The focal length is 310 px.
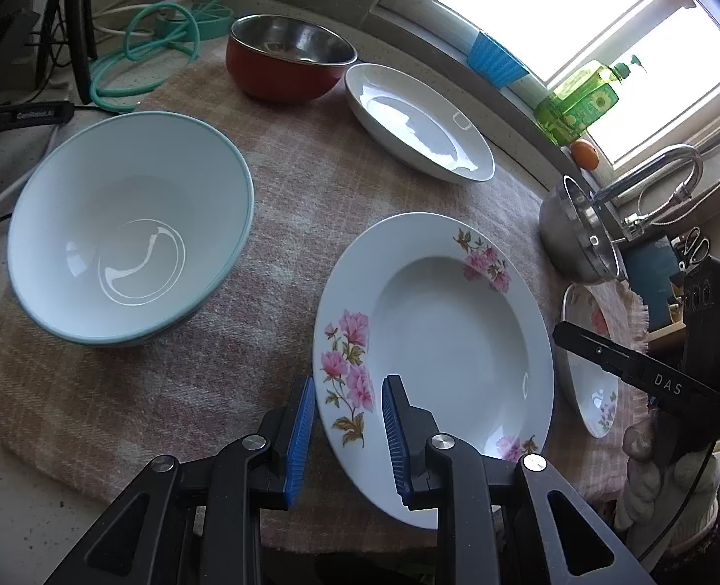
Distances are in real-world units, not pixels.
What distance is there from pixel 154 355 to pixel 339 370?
93 mm

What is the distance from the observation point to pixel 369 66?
0.876 feet

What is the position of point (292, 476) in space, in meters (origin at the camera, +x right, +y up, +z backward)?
(-0.017, -0.048, -0.069)

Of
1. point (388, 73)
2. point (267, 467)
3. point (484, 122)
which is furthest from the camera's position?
point (484, 122)

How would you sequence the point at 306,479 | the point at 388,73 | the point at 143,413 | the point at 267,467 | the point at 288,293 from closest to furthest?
the point at 267,467, the point at 143,413, the point at 306,479, the point at 288,293, the point at 388,73

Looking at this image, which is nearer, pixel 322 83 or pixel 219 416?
pixel 219 416

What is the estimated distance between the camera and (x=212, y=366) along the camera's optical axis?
0.449 ft

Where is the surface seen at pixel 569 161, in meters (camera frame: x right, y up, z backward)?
(0.431, 0.272, -0.479)

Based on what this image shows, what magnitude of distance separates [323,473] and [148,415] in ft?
0.31

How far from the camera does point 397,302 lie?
0.19m

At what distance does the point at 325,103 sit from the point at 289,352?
0.750 feet

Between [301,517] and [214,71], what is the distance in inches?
13.56

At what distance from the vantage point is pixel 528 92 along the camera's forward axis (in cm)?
47.2

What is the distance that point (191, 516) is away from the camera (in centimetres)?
5.8

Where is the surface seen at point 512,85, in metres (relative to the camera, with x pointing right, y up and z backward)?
(0.318, 0.429, -0.469)

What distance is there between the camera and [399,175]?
0.814 feet

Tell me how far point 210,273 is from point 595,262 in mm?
360

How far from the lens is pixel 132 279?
11.8 centimetres

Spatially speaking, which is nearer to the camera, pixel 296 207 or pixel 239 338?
pixel 239 338

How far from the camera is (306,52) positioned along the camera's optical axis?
0.22m

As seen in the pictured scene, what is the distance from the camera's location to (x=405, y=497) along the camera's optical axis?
6.4cm

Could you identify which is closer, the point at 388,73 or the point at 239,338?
the point at 239,338

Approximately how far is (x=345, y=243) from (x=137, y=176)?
0.13 metres
